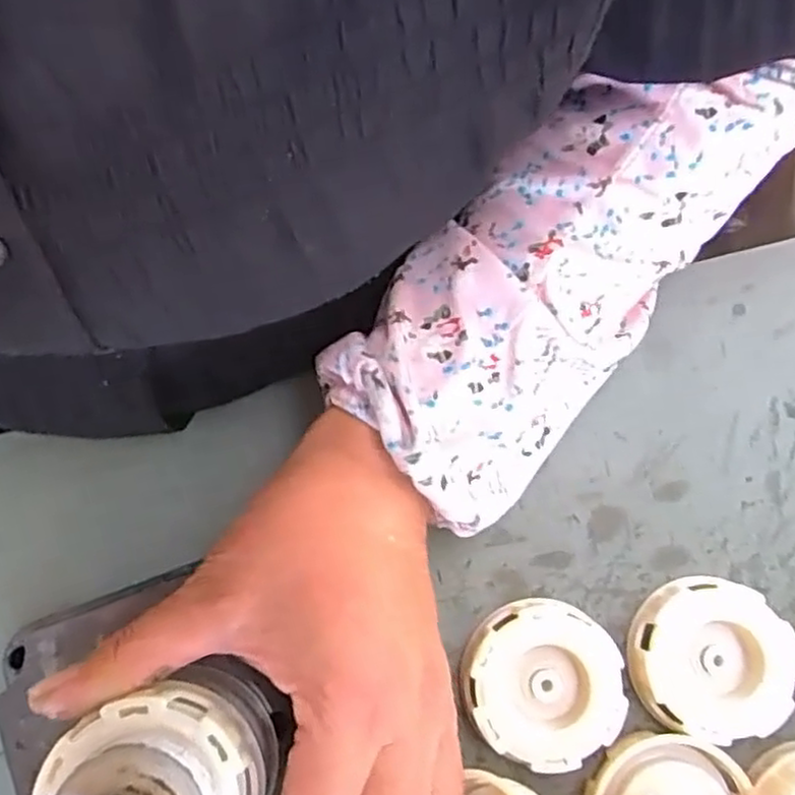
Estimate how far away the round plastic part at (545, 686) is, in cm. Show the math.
Opposite edges: (544, 598), (544, 774)
True span ≈ 6.9 cm
Span in the image = 774 - 598 = 176 px
Focal length ≈ 720 px
Depth = focal length × true span / span in the image = 720 × 6.9 / 176 = 28.2 cm
